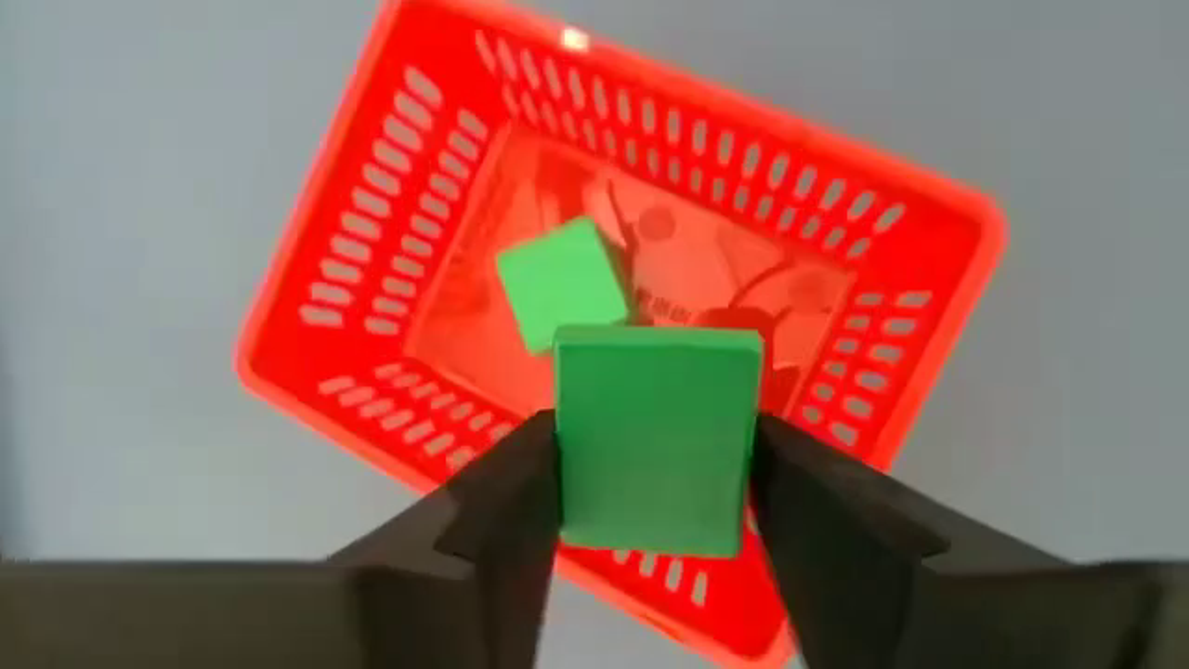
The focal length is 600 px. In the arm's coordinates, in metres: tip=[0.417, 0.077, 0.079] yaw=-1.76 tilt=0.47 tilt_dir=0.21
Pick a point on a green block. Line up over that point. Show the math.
Green block: at (656, 439)
Where the gripper would land: (654, 445)
Error right in the image ≈ 0.003 m
Error up in the image ≈ 0.003 m
Image right, in the arm's axes = (cos(yaw), sin(yaw)) = (cos(-1.76), sin(-1.76)) = (-0.188, -0.982)
Image up, in the arm's axes = (-sin(yaw), cos(yaw)) = (0.982, -0.188)
Move = error right × image right + error up × image up = 0.003 × (-0.188, -0.982) + 0.003 × (0.982, -0.188) = (0.002, -0.004) m
New position = tip + move = (0.417, 0.077) + (0.002, -0.004) = (0.419, 0.073) m
Length of the move = √(0.002² + (-0.004)²) = 0.004 m
Already lined up (within 0.02 m)? 0.004 < 0.02, so yes
